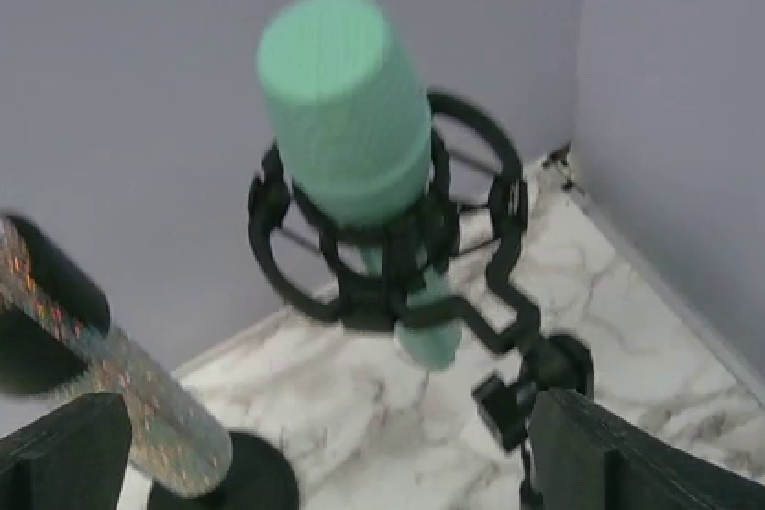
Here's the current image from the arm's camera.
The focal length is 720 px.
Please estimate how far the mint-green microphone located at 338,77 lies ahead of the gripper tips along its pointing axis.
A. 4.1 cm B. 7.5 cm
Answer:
B. 7.5 cm
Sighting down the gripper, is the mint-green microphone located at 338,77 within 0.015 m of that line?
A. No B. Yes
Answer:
A. No
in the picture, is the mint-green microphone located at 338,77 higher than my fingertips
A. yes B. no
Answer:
A. yes
